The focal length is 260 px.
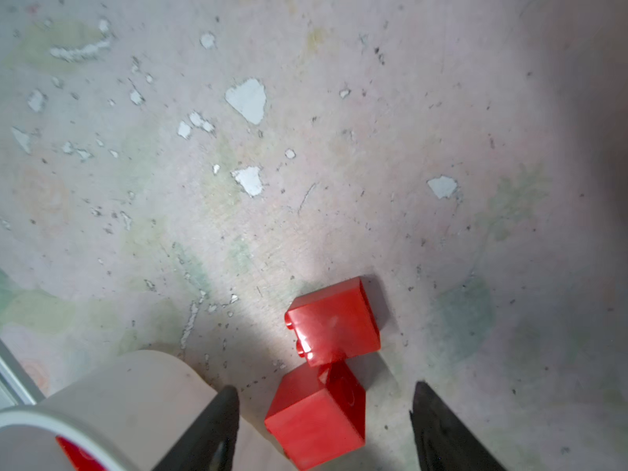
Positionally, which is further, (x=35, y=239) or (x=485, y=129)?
(x=35, y=239)

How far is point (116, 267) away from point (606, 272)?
10.24 inches

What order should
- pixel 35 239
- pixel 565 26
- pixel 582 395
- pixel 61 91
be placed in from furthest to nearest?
pixel 35 239
pixel 61 91
pixel 582 395
pixel 565 26

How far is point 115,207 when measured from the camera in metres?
0.16

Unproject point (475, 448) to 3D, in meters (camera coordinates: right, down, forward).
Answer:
(0.039, 0.049, 0.063)

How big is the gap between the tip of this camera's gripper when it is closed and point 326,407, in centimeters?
3.5

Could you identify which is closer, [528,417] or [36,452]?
[528,417]

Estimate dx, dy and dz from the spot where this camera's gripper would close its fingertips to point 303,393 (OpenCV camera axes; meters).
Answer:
(-0.006, 0.018, 0.033)

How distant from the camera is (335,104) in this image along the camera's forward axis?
0.13 meters

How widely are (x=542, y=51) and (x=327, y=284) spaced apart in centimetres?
13.3

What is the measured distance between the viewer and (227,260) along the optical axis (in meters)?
0.15

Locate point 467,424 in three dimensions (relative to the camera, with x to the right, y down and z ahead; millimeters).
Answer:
(84, 97, 143)

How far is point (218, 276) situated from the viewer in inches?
6.06

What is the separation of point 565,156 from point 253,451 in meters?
0.21

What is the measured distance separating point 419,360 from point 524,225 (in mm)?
81

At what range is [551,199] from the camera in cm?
11.7

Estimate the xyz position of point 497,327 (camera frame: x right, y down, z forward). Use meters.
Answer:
(0.092, 0.043, 0.131)

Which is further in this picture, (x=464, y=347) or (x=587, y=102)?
(x=464, y=347)

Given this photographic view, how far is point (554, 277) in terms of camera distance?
12.3 cm

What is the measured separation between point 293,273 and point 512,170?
11.4cm

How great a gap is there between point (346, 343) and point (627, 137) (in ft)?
0.47

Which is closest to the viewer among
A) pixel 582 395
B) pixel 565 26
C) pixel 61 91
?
pixel 565 26

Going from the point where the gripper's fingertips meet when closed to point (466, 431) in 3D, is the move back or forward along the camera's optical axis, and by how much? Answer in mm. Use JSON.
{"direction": "back", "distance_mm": 25}

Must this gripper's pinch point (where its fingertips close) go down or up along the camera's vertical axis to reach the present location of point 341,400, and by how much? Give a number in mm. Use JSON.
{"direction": "down", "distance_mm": 21}

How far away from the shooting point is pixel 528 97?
0.11 m

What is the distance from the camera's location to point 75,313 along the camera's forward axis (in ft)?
0.58

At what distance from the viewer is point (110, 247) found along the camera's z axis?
6.45 inches
